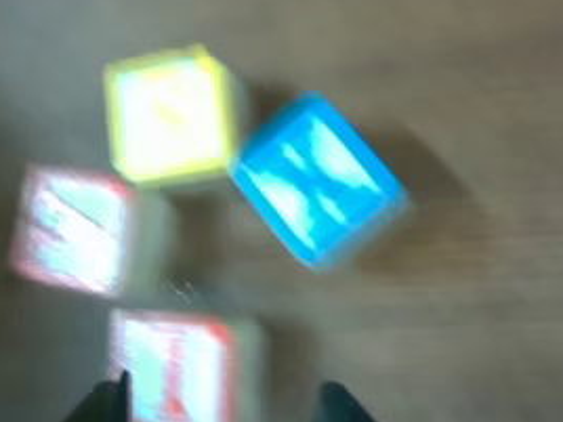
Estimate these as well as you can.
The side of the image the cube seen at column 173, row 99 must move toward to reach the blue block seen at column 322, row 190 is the right.
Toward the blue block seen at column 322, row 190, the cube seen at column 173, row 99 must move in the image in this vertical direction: down.
